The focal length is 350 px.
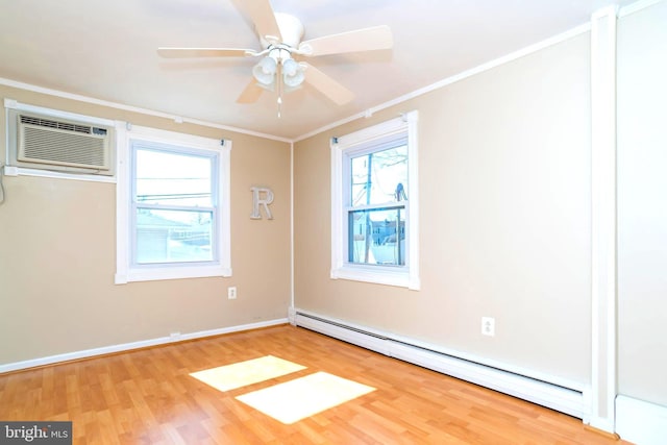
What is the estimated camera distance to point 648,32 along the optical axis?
1883mm

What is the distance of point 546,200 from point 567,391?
1186 mm

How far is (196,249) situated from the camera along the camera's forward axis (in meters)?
3.88

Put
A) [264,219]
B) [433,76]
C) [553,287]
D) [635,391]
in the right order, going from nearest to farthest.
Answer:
[635,391], [553,287], [433,76], [264,219]

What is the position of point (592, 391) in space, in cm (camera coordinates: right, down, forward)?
(149, 97, 199)

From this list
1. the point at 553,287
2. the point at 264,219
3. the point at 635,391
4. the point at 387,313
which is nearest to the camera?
the point at 635,391

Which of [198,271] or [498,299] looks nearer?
[498,299]

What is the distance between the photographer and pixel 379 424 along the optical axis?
6.66ft

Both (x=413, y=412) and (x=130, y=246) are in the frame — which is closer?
(x=413, y=412)

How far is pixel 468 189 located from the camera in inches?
107

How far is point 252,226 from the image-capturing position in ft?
13.8

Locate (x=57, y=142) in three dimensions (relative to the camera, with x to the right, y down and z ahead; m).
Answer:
(-2.41, -0.70, 3.02)

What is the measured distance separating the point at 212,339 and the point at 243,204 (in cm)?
155

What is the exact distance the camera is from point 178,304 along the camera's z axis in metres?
3.68

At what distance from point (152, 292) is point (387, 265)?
239cm

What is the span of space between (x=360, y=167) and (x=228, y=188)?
1536 millimetres

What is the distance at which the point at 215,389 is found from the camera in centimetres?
252

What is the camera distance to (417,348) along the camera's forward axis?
2955mm

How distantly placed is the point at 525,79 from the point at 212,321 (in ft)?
12.2

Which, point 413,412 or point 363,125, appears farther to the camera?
point 363,125

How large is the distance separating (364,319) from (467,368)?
1188 millimetres

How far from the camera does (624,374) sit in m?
1.92

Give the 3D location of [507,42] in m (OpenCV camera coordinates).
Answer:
(1.15, -1.20, 2.30)
